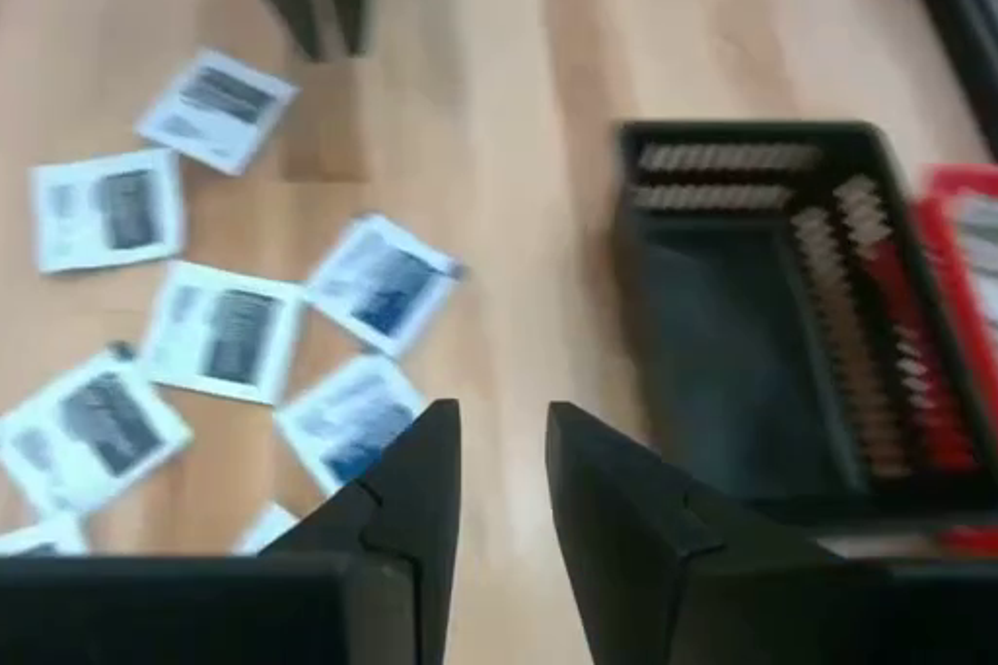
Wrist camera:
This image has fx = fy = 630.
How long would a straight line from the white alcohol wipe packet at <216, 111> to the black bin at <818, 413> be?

29.2 centimeters

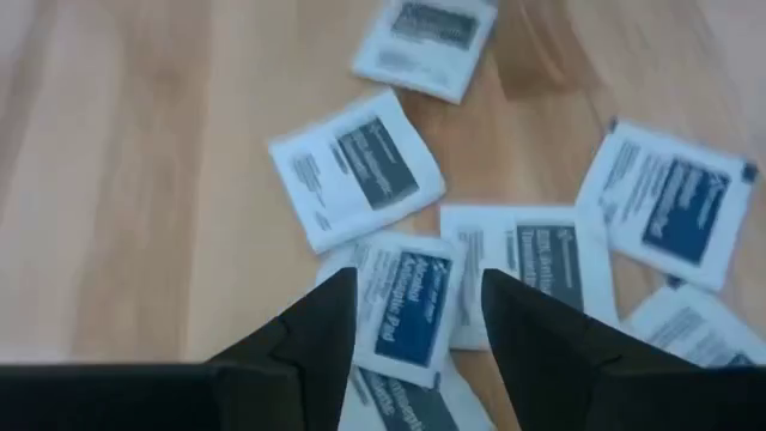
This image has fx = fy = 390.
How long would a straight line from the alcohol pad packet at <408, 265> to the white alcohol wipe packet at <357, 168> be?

4.4 centimeters

